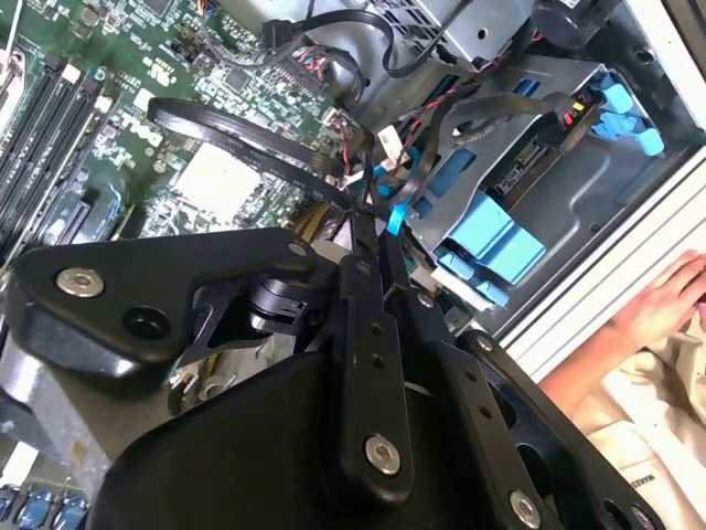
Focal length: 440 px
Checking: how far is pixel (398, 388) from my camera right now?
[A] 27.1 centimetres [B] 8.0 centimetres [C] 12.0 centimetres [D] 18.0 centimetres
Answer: [B]
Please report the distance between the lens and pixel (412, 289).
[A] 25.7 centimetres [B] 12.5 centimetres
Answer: [B]
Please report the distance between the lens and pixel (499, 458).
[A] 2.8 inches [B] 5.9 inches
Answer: [A]
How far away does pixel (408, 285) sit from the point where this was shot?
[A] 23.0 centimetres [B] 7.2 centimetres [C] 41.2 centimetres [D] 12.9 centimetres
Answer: [D]
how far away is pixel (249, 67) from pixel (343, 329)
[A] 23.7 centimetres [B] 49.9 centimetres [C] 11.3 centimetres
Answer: [A]
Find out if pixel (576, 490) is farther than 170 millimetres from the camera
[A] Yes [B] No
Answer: [B]
